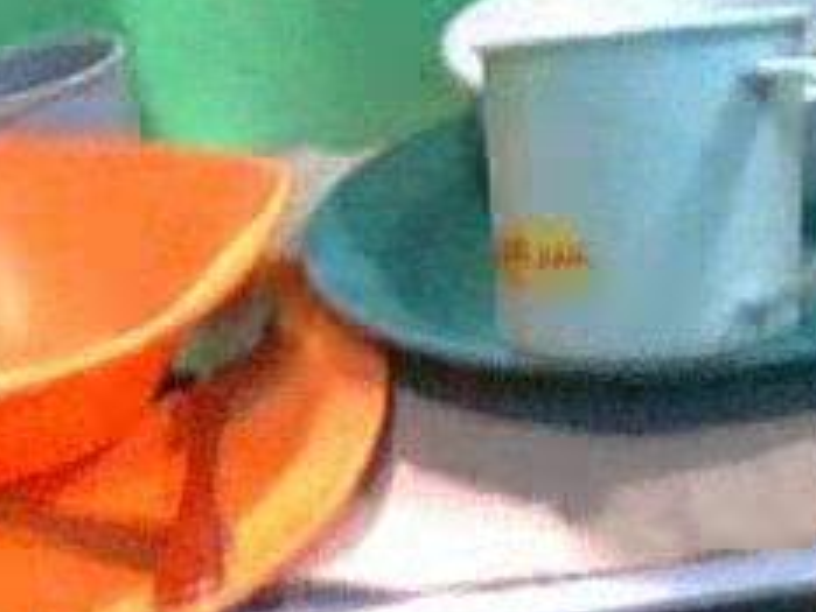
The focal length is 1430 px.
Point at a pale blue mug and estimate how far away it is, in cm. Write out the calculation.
Pixel: (646, 145)
Edges: (674, 24), (710, 354)
Apparent span = sqrt((710 - 674)**2 + (354 - 24)**2) = 332 px
Physical span ~ 7.4 cm
Depth = focal length * physical span / apparent span = 1430 * 7.4 / 332 = 31.9 cm
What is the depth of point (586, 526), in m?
0.34
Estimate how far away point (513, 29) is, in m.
0.47
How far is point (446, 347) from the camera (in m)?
0.36
